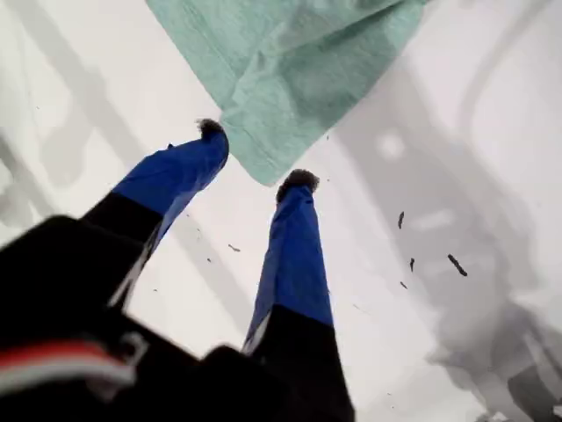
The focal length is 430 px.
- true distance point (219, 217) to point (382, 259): 12.6 cm
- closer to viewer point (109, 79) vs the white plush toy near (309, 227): Not in the image
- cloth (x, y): (290, 61)
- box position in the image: Not visible
